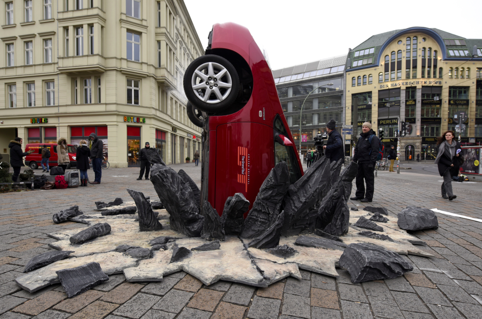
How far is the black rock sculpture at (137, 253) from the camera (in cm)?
244.7
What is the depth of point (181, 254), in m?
2.406
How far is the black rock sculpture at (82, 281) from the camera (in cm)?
196.4
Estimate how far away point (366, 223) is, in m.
3.742
